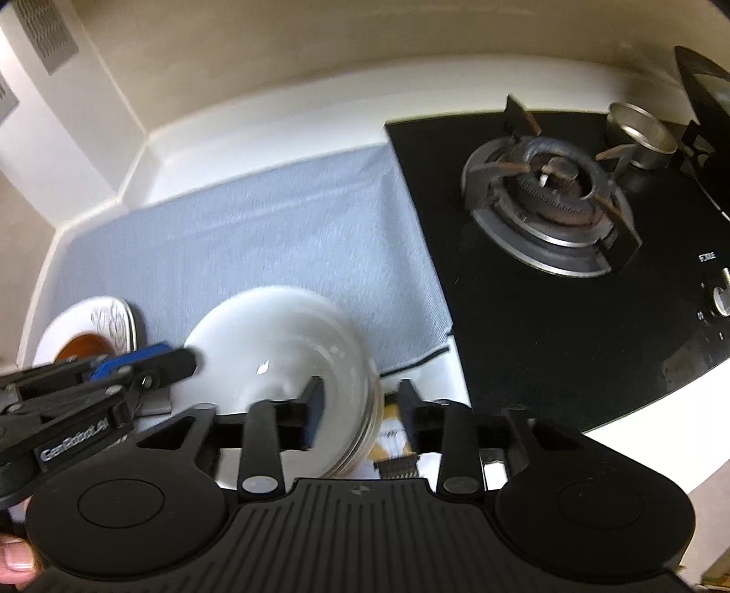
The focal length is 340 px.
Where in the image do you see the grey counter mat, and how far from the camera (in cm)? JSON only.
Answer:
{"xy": [283, 236], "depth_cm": 34.5}

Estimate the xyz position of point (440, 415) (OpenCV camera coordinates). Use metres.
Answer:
(0.023, 0.034, 0.099)

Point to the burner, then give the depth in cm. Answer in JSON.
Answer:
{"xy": [552, 200], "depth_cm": 27.9}

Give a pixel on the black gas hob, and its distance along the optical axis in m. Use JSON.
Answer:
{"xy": [561, 255], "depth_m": 0.289}

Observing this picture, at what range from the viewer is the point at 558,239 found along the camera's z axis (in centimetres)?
28.9

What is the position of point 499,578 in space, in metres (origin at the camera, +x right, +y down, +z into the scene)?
(0.018, 0.037, 0.032)

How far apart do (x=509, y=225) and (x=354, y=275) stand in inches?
6.23

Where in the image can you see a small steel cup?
[643,132]

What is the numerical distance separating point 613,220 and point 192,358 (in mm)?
339

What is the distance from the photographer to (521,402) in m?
0.24

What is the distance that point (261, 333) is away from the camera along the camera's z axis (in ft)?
0.53

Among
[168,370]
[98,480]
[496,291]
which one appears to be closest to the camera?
[98,480]

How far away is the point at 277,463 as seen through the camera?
2.50 inches

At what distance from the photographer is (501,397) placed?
247 millimetres

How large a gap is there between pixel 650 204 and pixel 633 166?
69 millimetres

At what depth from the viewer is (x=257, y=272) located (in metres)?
0.33

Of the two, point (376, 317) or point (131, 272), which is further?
point (131, 272)

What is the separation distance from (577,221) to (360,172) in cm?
23.7

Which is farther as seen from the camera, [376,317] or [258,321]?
[376,317]

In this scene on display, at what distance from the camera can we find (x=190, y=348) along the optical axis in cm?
15.4

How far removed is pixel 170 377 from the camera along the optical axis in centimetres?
15.6
